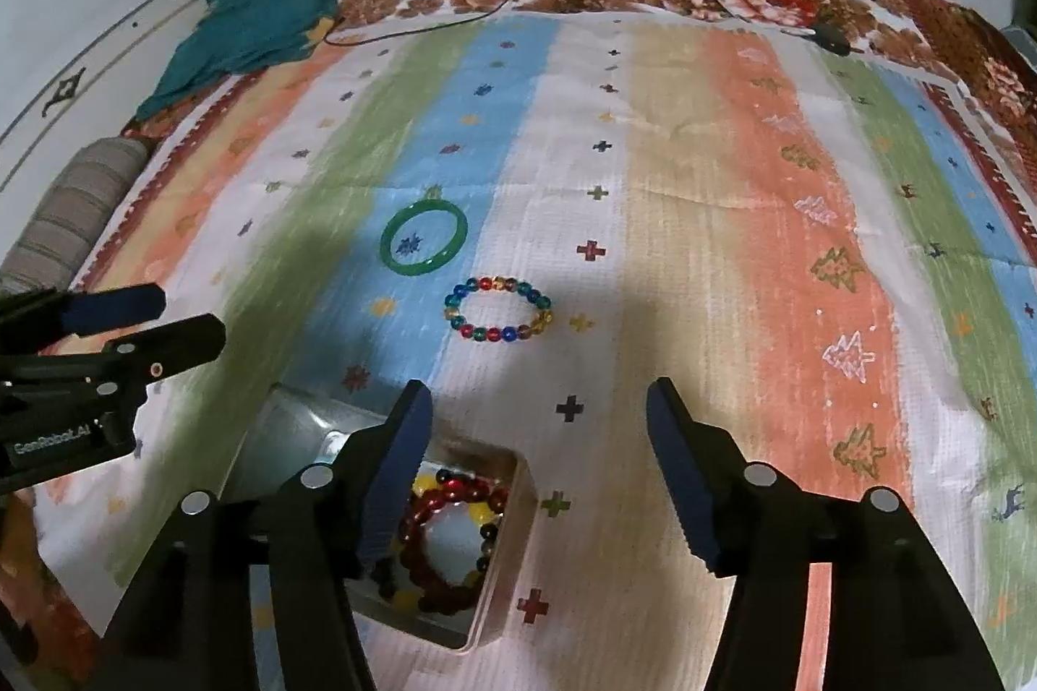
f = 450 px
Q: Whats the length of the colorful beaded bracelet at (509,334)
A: About 7 cm.
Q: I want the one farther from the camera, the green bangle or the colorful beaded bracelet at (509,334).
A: The green bangle.
